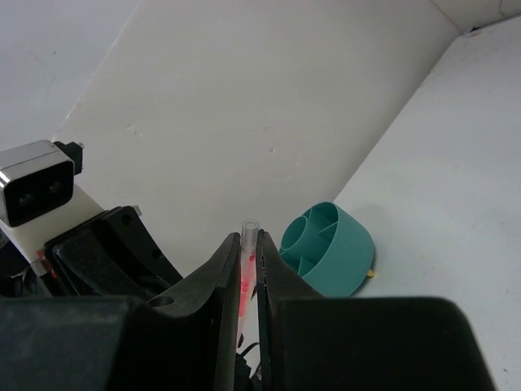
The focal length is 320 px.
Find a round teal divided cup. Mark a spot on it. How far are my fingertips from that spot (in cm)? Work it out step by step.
Where the fingertips would meet: at (250, 239), depth ≈ 14.9 cm
Round teal divided cup: at (326, 246), depth ≈ 48.2 cm
Ahead = object depth − fingertip depth = 48.2 − 14.9 = 33.3 cm
Right of the fingertips ≈ 10.2 cm
Down from the fingertips ≈ 5.4 cm
Total distance = √(ahead² + right² + down²) = √(33.3² + 10.2² + 5.4²) = 35.2 cm
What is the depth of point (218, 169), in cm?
69.6
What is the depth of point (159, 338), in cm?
3.8
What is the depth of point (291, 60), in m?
0.67
